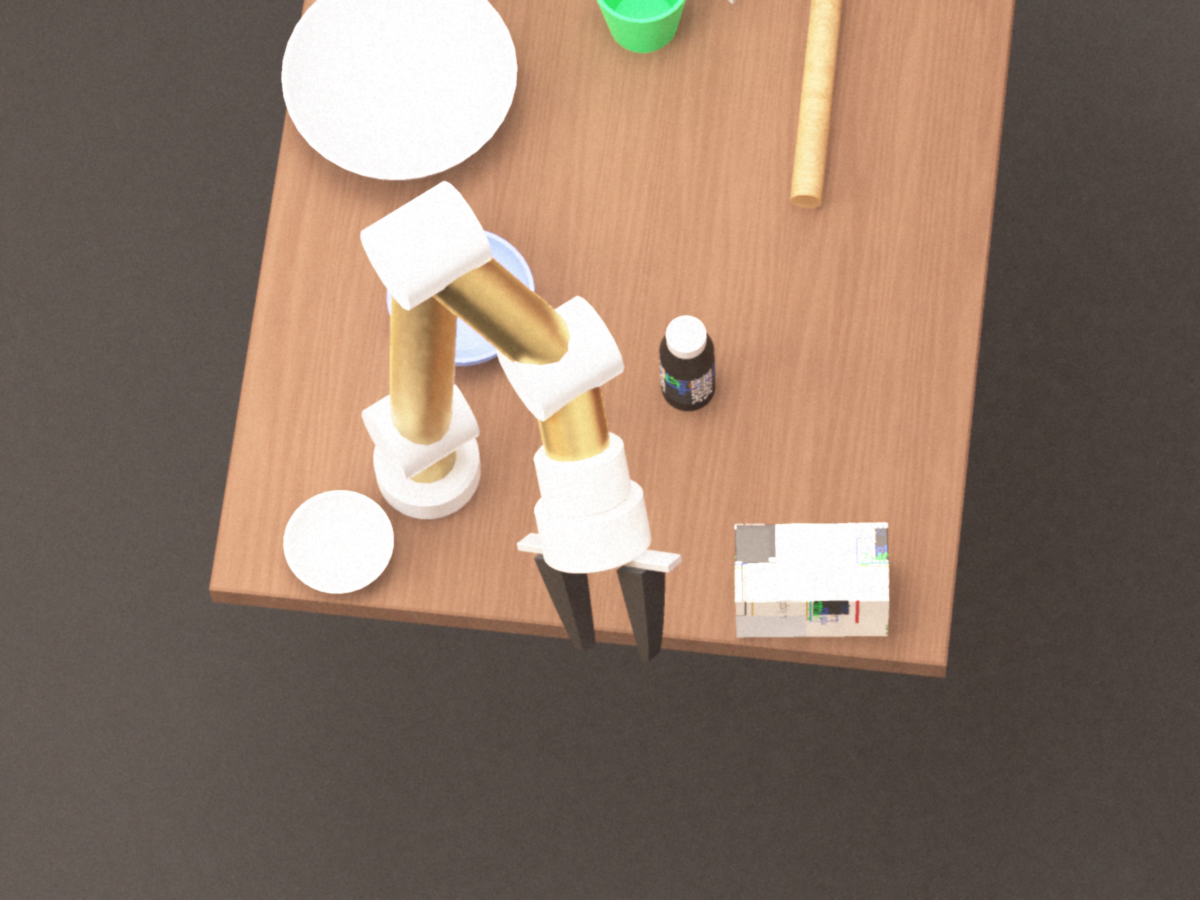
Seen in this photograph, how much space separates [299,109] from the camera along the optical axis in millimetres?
4171

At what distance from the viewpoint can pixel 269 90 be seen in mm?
4972

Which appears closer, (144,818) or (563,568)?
(563,568)

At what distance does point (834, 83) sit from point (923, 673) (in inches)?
19.68

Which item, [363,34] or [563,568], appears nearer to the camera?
[563,568]

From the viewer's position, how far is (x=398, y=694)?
4736 millimetres

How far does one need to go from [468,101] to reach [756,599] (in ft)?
1.688

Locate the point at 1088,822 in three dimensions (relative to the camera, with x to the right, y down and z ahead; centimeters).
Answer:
(43.5, 33.1, 466.8)

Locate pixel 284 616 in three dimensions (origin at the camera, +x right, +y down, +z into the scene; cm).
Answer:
(-28.7, 15.1, 476.8)

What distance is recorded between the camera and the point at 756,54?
166.21 inches

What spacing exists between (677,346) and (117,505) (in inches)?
37.55

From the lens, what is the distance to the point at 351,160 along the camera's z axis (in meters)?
4.169

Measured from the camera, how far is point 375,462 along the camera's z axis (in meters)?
4.062

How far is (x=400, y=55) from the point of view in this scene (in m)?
4.227

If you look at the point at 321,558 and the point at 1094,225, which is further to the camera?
the point at 1094,225

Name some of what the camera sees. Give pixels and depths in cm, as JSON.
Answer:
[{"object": "bottle", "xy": [687, 365], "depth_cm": 403.1}]

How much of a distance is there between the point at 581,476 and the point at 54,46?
57.14 inches

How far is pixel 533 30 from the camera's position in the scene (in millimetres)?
4237
